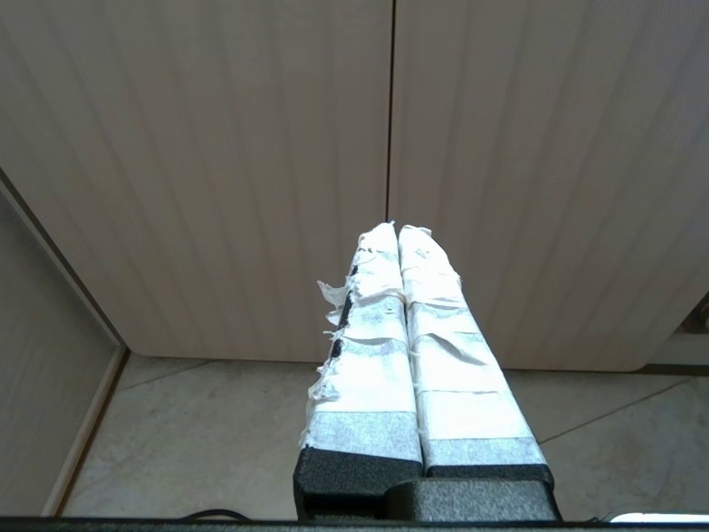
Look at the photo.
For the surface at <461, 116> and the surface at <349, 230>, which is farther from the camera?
The surface at <349, 230>
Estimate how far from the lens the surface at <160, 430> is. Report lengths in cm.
Approximately 78.4 cm
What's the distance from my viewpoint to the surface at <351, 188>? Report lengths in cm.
Approximately 51.8 cm
